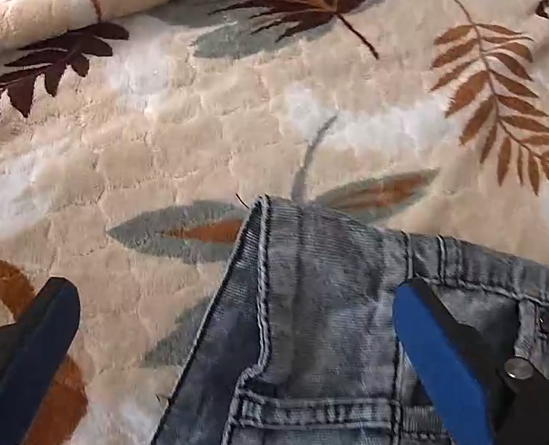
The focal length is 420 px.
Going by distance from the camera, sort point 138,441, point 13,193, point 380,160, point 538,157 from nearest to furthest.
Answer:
1. point 138,441
2. point 13,193
3. point 380,160
4. point 538,157

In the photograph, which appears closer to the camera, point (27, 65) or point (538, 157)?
point (27, 65)

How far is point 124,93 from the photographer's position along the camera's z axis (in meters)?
0.211

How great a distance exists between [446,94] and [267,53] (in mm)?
116

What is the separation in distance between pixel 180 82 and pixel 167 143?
4.0 cm

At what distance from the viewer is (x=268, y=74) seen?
0.228m

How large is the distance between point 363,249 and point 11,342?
14.0cm

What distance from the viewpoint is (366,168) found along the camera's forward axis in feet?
0.709

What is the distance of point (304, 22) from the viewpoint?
245 millimetres

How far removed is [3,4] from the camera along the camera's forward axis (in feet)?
0.602

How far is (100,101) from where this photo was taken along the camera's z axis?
20.7cm

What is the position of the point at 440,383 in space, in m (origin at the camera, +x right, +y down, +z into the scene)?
(0.039, 0.038, 0.086)

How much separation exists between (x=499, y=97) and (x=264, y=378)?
231 millimetres

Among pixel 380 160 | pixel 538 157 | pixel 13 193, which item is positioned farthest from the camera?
pixel 538 157

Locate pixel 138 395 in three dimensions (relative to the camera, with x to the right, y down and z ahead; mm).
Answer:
(-57, 77, 163)

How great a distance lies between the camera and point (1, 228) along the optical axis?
17.3 cm

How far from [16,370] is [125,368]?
3.94 inches

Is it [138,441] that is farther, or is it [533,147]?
[533,147]

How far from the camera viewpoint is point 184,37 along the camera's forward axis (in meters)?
0.228

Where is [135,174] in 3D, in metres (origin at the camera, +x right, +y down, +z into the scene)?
(-0.069, -0.023, 0.198)

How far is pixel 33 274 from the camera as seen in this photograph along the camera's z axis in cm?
17.0

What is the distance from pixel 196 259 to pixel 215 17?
0.153m

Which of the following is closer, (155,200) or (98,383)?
(98,383)
